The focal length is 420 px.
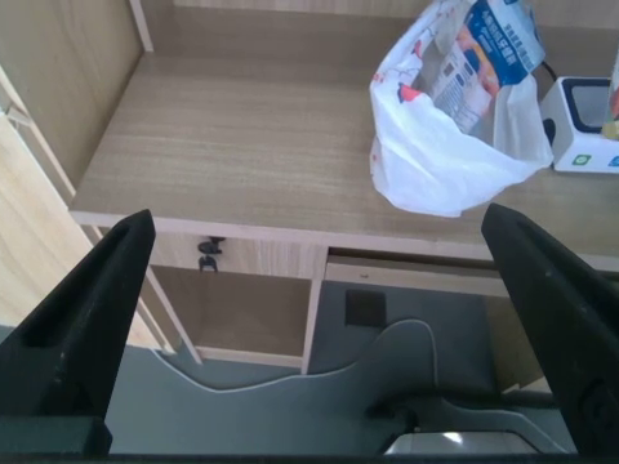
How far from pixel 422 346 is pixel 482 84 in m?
0.792

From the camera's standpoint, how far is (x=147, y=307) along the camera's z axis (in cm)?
82.7

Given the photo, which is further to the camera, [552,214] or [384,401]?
[384,401]

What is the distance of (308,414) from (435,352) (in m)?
0.361

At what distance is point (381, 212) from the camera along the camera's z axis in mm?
503

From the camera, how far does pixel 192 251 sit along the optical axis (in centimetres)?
53.7

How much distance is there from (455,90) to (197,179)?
324mm

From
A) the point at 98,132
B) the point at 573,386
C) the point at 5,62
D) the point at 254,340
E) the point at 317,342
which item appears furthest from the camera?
the point at 317,342

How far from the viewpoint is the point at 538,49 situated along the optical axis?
435 mm

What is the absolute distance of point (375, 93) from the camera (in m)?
0.451

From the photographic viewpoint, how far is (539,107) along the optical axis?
591 millimetres

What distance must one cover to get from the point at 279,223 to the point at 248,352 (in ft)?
1.902

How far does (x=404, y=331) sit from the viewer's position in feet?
3.766

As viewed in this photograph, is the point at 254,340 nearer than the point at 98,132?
No

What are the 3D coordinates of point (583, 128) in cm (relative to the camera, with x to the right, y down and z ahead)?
(31.5, -12.0, 52.6)

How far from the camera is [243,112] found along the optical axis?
23.05 inches

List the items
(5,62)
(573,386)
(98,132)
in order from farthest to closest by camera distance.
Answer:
1. (98,132)
2. (5,62)
3. (573,386)

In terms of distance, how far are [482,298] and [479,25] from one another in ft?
2.855

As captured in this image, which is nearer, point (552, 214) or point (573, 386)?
point (573, 386)

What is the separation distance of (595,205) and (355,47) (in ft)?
1.323

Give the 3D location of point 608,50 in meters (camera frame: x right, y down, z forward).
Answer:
(0.469, -0.286, 0.724)

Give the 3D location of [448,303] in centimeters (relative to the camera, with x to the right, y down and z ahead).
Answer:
(37.5, 19.8, 121.1)

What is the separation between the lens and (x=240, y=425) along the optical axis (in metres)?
0.984
